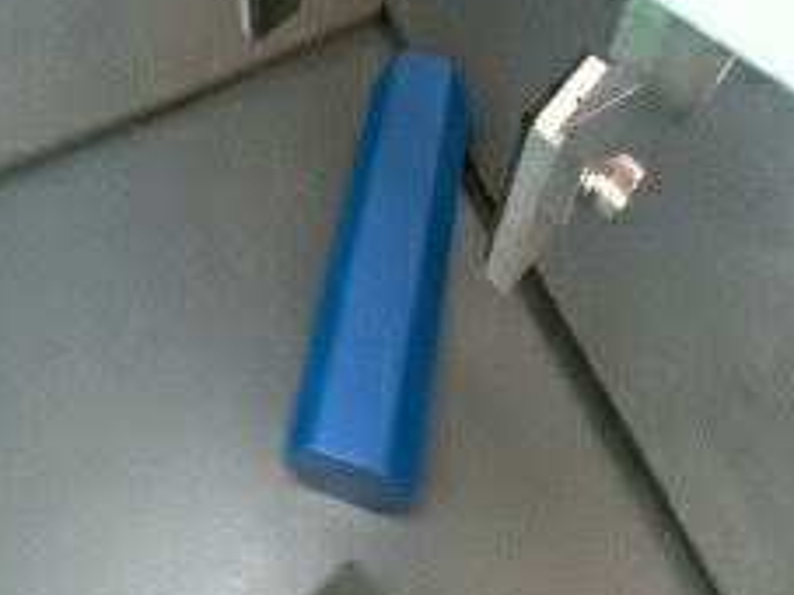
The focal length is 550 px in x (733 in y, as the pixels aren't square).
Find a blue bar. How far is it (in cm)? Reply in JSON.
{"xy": [358, 432], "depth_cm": 18.7}
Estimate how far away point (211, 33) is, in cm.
30.1
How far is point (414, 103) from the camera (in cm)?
25.0
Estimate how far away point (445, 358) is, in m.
0.247
